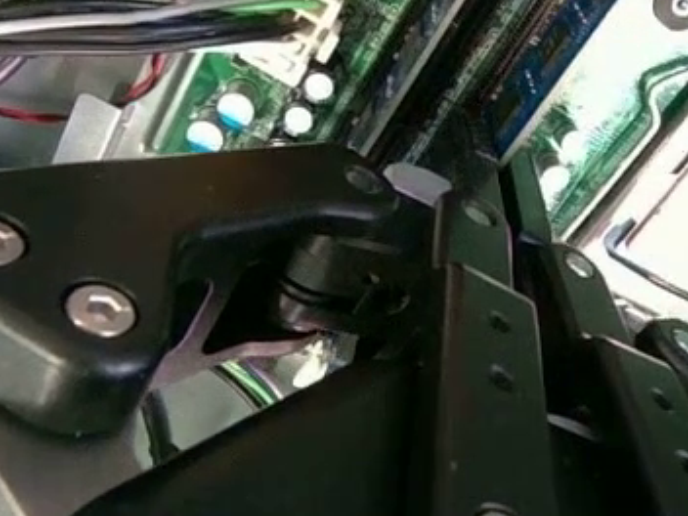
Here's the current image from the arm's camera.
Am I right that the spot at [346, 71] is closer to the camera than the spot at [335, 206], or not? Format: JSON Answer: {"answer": false}
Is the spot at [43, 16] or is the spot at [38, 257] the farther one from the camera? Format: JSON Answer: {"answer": "spot at [43, 16]"}
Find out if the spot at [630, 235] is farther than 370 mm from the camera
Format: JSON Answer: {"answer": false}
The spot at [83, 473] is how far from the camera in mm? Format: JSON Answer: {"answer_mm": 73}
